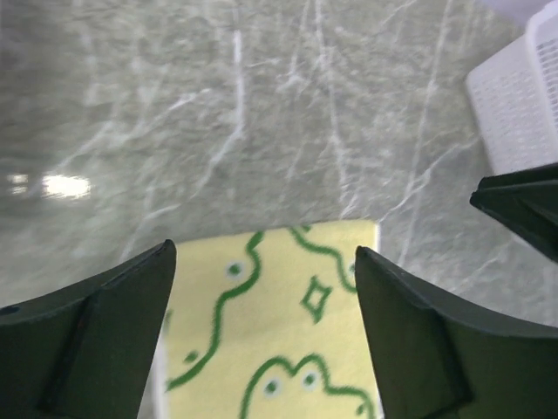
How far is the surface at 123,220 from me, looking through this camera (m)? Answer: 0.271
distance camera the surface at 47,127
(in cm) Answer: 24.7
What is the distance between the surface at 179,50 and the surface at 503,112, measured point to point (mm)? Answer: 407
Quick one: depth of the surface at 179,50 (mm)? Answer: 293
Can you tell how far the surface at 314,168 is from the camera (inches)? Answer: 14.1
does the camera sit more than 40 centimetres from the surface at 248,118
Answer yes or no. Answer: no
